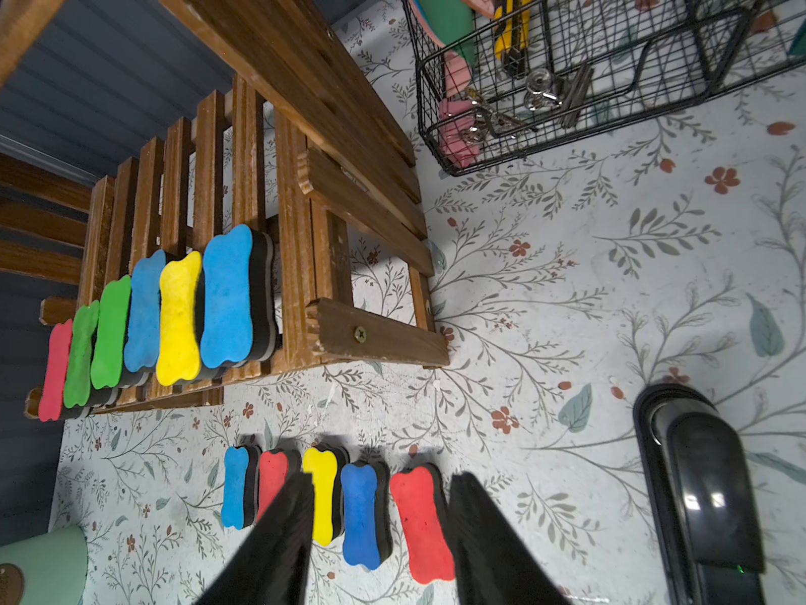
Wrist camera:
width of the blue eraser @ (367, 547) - 3.6 cm
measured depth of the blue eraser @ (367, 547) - 27.2 cm
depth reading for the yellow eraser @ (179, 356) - 19.3 cm
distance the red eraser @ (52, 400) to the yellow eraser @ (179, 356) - 16.0 cm
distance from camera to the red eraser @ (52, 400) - 26.0 cm
